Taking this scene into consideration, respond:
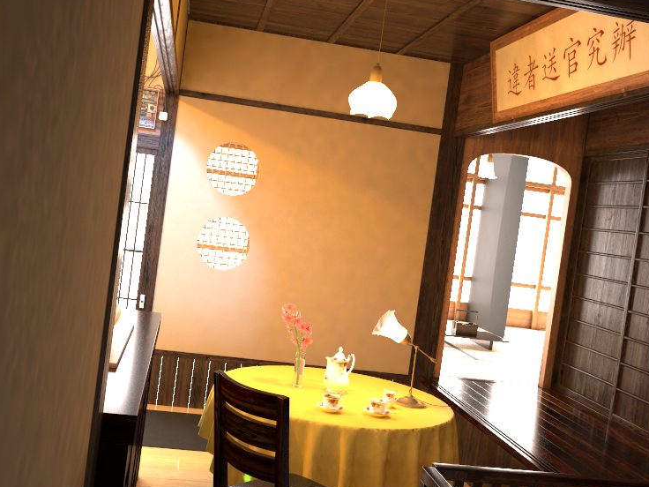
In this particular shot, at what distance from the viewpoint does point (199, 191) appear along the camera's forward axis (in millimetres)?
6138

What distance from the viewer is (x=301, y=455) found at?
12.2ft

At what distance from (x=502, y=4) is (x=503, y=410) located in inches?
111

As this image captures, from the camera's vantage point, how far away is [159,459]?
4925mm

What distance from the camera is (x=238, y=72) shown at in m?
6.14

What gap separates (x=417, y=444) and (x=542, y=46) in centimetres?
253

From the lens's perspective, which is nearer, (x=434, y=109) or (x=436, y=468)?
(x=436, y=468)

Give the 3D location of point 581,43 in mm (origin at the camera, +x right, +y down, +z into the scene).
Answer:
(1410, -1097, 4317)

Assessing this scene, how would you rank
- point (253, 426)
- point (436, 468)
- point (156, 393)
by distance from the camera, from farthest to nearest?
point (156, 393), point (253, 426), point (436, 468)

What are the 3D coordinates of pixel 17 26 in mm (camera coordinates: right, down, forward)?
(-311, -219, 781)

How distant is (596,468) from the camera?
14.7 ft

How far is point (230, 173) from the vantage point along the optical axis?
10352 millimetres

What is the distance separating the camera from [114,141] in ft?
6.08

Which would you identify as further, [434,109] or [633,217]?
[434,109]

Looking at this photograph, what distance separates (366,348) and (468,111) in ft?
6.81

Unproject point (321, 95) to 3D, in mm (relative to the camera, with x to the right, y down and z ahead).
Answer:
(-25, -1185, 6260)

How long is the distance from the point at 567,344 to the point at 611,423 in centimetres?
108

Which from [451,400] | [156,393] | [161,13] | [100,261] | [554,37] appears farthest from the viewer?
[156,393]

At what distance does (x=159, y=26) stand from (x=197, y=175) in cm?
248

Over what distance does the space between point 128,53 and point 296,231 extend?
4.40 meters

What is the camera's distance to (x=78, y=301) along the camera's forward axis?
5.09ft

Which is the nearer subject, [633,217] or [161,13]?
[161,13]

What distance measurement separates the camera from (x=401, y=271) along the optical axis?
6.46 m
